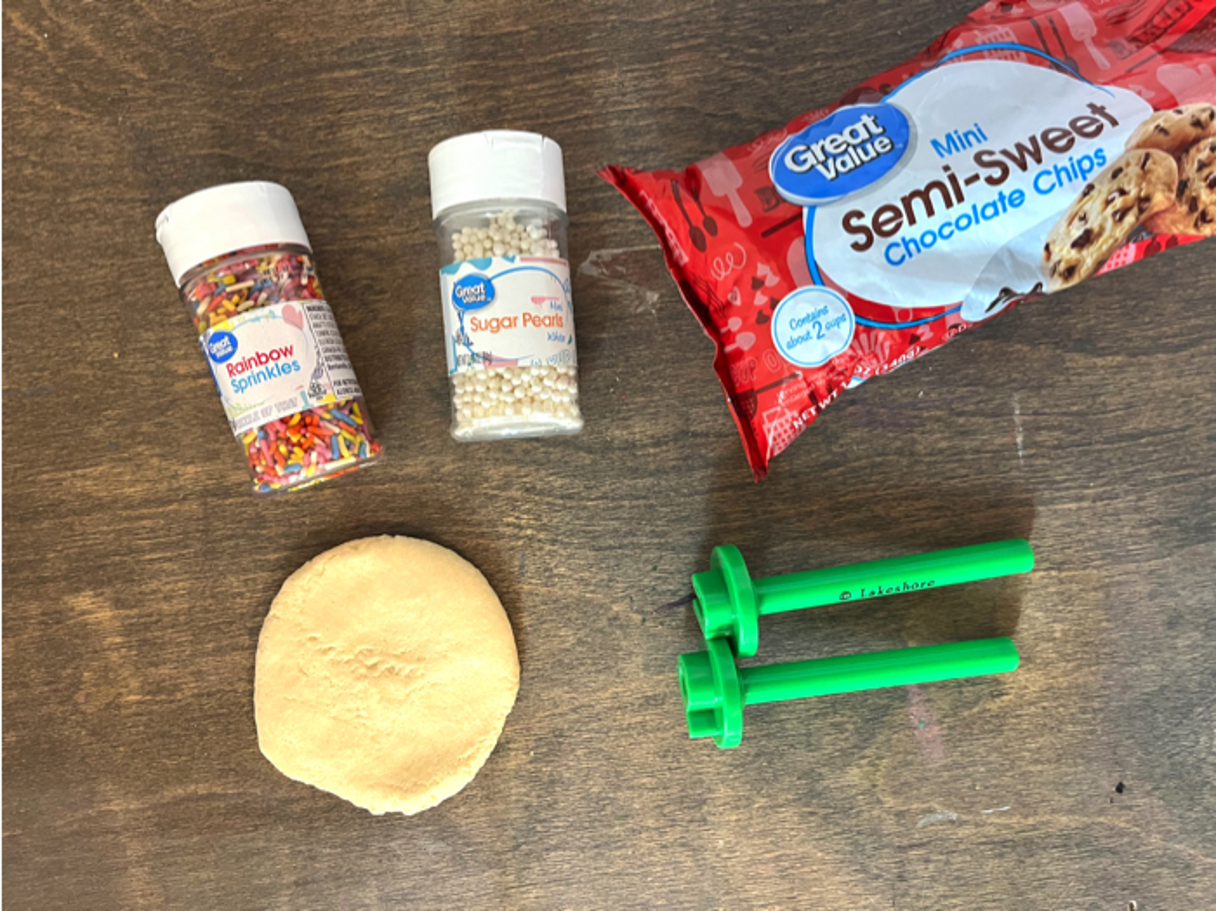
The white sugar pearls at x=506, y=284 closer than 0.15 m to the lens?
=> No.
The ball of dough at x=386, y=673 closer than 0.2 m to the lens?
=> No.
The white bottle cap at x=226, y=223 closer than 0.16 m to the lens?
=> No.
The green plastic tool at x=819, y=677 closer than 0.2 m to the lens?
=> No.
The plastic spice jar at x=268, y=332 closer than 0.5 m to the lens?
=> Yes.
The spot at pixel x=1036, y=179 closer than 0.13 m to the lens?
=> No.
